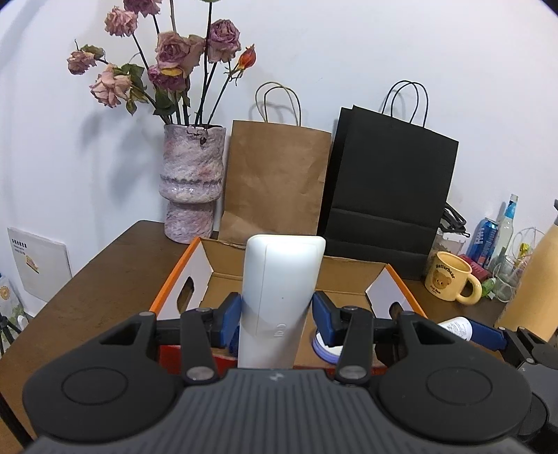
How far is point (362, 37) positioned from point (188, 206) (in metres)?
0.54

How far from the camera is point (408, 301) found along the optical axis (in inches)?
13.26

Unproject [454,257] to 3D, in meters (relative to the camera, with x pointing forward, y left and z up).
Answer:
(0.510, -0.420, -0.059)

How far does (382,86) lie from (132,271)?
637mm

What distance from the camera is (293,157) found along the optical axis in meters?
0.50

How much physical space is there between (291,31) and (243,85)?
169 mm

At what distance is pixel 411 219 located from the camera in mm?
489

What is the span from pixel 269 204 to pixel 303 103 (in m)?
0.23

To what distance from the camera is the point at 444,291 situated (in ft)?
1.51

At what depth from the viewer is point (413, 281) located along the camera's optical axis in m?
0.53

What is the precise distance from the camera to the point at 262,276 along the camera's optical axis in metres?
0.13

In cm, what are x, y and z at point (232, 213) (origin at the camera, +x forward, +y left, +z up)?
(55.8, 9.7, 4.1)

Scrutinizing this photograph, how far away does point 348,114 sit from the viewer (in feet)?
1.49

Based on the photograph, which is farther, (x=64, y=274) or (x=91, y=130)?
(x=64, y=274)

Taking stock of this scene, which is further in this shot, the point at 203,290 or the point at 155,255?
the point at 155,255

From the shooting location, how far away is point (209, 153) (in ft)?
1.50

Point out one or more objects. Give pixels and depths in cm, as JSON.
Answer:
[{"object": "table", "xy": [105, 279], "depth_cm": 35.8}, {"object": "white remote", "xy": [281, 300], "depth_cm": 13.3}]

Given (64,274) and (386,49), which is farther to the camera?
(64,274)
